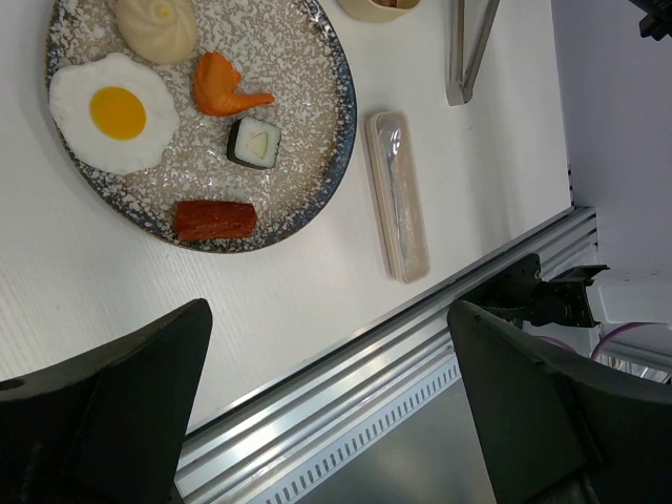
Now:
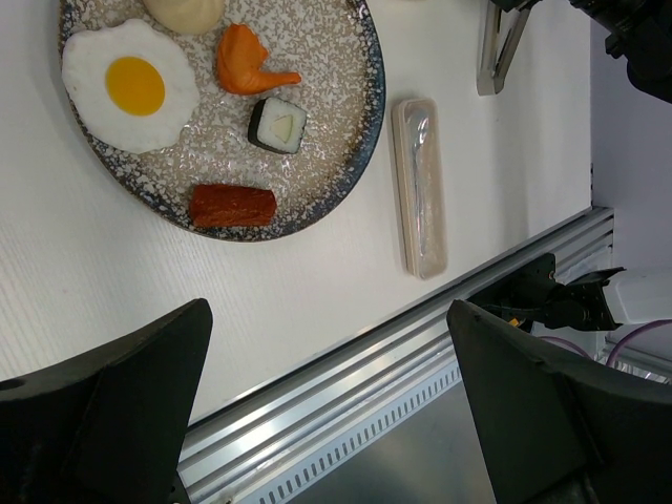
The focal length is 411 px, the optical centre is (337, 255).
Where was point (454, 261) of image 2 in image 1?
[435, 265]
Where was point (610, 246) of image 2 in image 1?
[595, 244]
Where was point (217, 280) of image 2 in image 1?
[205, 292]
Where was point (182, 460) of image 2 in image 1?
[179, 469]
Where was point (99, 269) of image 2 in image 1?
[90, 285]
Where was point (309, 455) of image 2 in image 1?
[306, 460]
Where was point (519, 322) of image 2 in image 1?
[510, 322]
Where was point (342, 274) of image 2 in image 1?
[327, 281]
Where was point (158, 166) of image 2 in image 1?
[142, 186]
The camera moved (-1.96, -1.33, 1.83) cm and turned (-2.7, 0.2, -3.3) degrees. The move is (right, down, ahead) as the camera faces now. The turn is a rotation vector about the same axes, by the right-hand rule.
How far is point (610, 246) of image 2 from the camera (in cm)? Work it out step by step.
Same point in image 1: (595, 244)
Lens distortion: small
Corrected for the turn = (595, 244) rotated by (2.7, -0.2, 3.3) degrees = (594, 239)
Disparity in x = 594 − 610 = -16 px
Pixels from centre = 594 − 337 = 257 px
Depth = (focal length × move right − pixels from centre × move ahead) ÷ disparity = (411 × (-1.96) − 257 × 1.83) ÷ (-16) = (-805.56 − 470.31) ÷ (-16) = -1275.87 ÷ (-16) = 79.7 cm
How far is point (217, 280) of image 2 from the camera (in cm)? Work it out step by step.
Same point in image 1: (205, 292)
Lens distortion: small
Corrected for the turn = (205, 292) rotated by (2.7, -0.2, 3.3) degrees = (202, 265)
Disparity in x = 202 − 217 = -15 px
Pixels from centre = 202 − 337 = -135 px
Depth = (focal length × move right − pixels from centre × move ahead) ÷ disparity = (411 × (-1.96) − (-135) × 1.83) ÷ (-15) = (-805.56 − (-247.05)) ÷ (-15) = -558.51 ÷ (-15) = 37.2 cm
